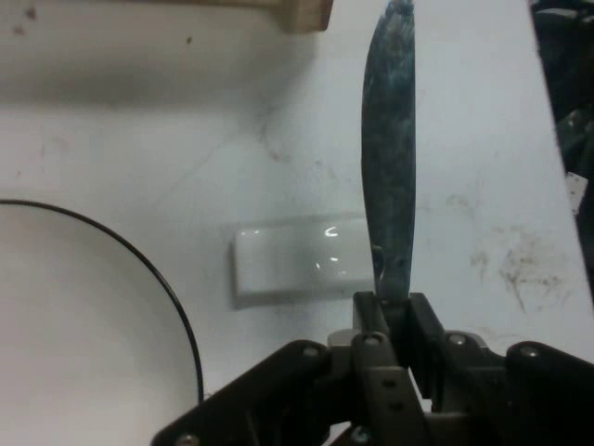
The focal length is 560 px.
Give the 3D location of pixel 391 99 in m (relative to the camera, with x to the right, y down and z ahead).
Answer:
(0.027, -0.036, 0.165)

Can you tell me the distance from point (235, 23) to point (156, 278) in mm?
141

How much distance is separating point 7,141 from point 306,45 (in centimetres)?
15.8

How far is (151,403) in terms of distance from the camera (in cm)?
25.3

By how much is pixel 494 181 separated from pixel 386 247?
133 mm

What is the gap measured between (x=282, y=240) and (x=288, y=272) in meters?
0.01

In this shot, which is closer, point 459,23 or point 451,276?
point 451,276

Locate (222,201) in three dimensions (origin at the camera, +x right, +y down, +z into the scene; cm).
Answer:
(-3.7, -1.0, 27.7)

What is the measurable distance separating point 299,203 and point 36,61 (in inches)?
6.03

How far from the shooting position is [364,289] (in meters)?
0.26

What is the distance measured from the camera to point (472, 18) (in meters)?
0.30

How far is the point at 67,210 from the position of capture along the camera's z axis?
24.9 centimetres

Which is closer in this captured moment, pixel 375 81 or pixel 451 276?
pixel 375 81

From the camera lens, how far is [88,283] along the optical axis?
0.863 feet

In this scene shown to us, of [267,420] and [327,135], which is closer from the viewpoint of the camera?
[267,420]

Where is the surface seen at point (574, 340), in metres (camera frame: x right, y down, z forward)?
(0.132, 0.056, 0.270)

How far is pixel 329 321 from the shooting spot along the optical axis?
0.27m

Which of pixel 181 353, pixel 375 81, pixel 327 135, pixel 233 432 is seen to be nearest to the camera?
pixel 233 432

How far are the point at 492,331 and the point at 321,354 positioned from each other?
163 mm

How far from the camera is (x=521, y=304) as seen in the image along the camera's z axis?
0.893ft

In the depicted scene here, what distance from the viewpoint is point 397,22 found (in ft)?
0.53

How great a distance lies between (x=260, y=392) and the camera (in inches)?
4.57

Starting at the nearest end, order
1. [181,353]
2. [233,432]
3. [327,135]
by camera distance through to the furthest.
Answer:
[233,432], [181,353], [327,135]
